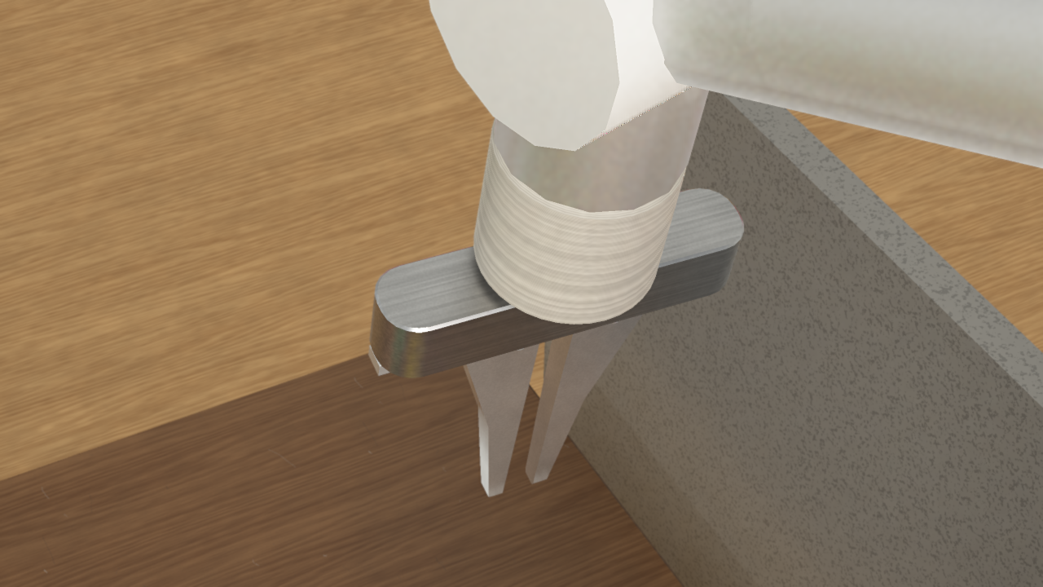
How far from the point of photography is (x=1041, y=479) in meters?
0.804

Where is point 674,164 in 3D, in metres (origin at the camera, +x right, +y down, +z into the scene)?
(0.043, -0.036, 0.572)

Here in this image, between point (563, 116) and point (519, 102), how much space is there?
18mm

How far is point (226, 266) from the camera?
2540 millimetres

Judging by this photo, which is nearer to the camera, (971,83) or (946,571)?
(971,83)

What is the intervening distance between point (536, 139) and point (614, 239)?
0.199 feet

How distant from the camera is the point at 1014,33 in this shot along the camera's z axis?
1.364 feet

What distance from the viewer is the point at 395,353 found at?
0.621 meters

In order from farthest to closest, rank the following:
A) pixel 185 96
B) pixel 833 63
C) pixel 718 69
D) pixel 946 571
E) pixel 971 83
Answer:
pixel 185 96, pixel 946 571, pixel 718 69, pixel 833 63, pixel 971 83

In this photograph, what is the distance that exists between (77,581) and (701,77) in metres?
0.614

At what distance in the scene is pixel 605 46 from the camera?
494mm

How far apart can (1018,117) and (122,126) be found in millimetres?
2423

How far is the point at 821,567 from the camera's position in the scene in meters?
0.997

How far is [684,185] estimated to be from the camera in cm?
100.2

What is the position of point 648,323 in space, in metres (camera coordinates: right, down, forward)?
(0.068, 0.016, 1.090)

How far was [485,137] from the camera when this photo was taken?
274.7 centimetres

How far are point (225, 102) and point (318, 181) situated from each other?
0.222m

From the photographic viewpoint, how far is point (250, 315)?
2.472m

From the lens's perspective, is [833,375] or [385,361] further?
[833,375]

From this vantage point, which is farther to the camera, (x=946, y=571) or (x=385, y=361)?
(x=946, y=571)

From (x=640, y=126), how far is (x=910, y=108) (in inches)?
4.50

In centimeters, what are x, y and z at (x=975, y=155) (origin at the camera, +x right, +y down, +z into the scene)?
(61.3, -18.6, 273.6)

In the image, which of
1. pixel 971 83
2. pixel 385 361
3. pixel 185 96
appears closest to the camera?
pixel 971 83
